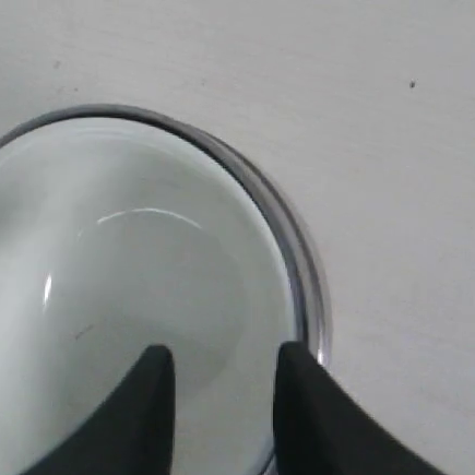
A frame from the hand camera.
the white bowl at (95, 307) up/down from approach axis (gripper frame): down: 3.2 cm
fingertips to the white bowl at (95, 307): 11.7 cm
